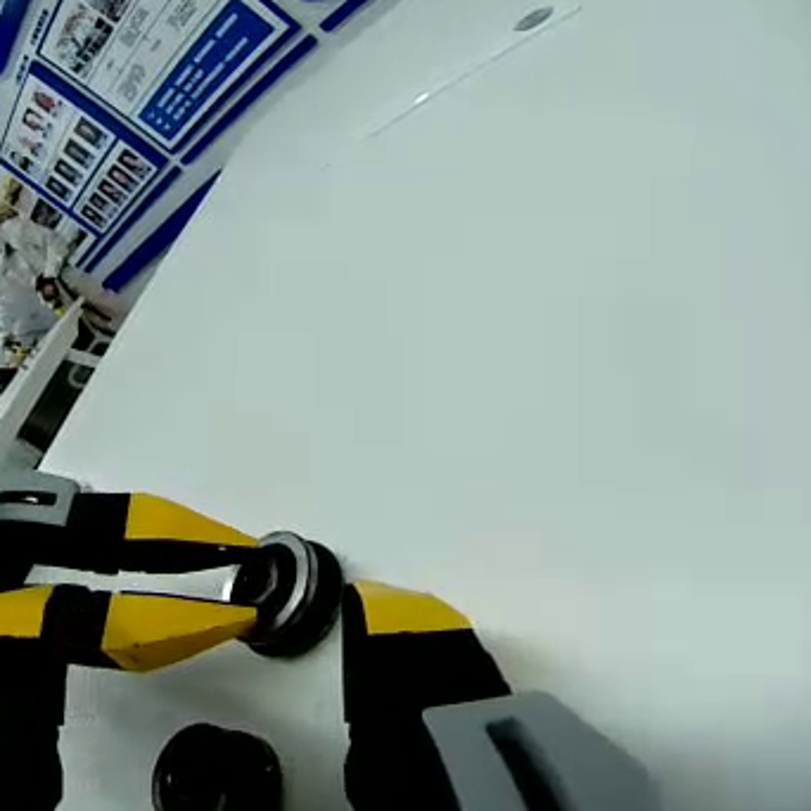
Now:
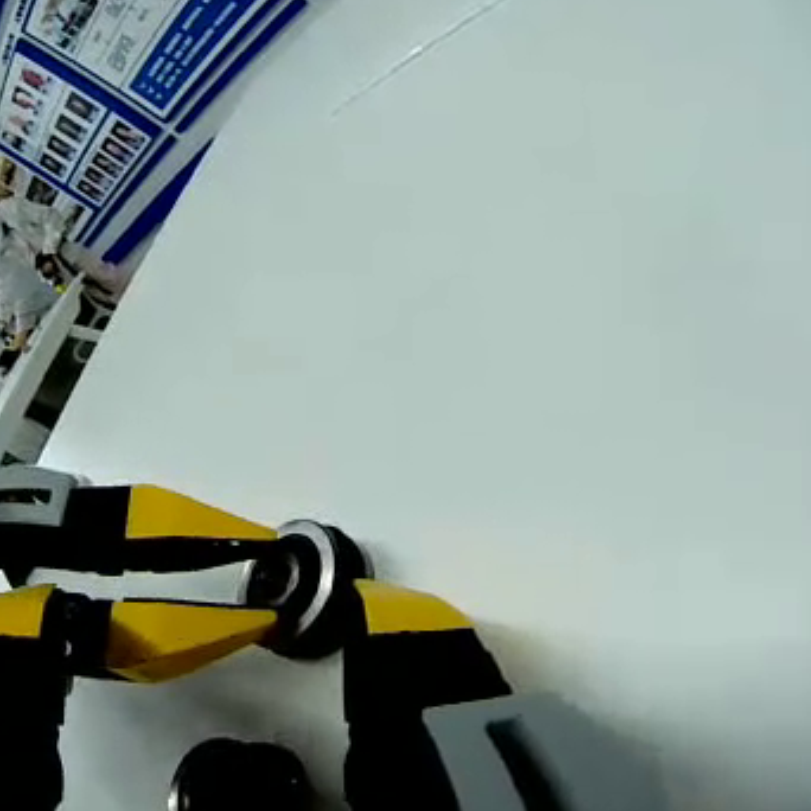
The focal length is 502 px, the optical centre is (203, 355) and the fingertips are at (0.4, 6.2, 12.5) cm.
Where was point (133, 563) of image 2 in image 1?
[128, 564]
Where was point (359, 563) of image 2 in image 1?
[336, 570]
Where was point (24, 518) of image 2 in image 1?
[31, 517]
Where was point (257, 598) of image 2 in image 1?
[240, 597]
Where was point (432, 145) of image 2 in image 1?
[420, 198]
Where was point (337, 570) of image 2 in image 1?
[313, 575]
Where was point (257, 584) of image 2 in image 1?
[240, 585]
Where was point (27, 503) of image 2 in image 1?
[33, 505]
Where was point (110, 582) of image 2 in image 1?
[106, 579]
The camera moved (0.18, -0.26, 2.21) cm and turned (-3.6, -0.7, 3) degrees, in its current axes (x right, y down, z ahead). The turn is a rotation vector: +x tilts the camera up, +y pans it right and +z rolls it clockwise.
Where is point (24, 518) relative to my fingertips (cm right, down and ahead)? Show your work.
In image 1: (31, 517)
Lens distortion: large, but it has little effect on this depth
Without the rotation = (31, 517) rotated by (3.6, 0.7, -3) degrees = (49, 491)
Disparity in y = 491 - 518 = -27 px
Pixels from centre = 491 - 355 = 136 px
Depth = (focal length × move down - pixels from centre × move ahead) / disparity = (502 × (-0.26) - 136 × 2.21) / (-27) = (-130.52 - 300.56) / (-27) = -431.08 / (-27) = 16.0 cm
Right of the camera ≈ -6.2 cm
Down from the camera ≈ 5.6 cm
Offset = (right, down, depth) - fingertips = (-6.2, 5.6, 16.0) - (0.4, 6.2, 12.5) = (-6.6, -0.6, 3.5) cm
Between the fingers? no
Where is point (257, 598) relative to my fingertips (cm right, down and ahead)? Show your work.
In image 1: (240, 597)
Lens distortion: large, but it has little effect on this depth
Without the rotation = (240, 597) rotated by (3.6, 0.7, -3) degrees = (257, 557)
Disparity in y = 557 - 598 = -41 px
Pixels from centre = 557 - 355 = 202 px
Depth = (focal length × move down - pixels from centre × move ahead) / disparity = (502 × (-0.26) - 202 × 2.21) / (-41) = (-130.52 - 446.42) / (-41) = -576.94 / (-41) = 14.1 cm
Right of the camera ≈ 1.6 cm
Down from the camera ≈ 7.5 cm
Offset = (right, down, depth) - fingertips = (1.6, 7.5, 14.1) - (0.4, 6.2, 12.5) = (1.2, 1.3, 1.6) cm
Between the fingers? no
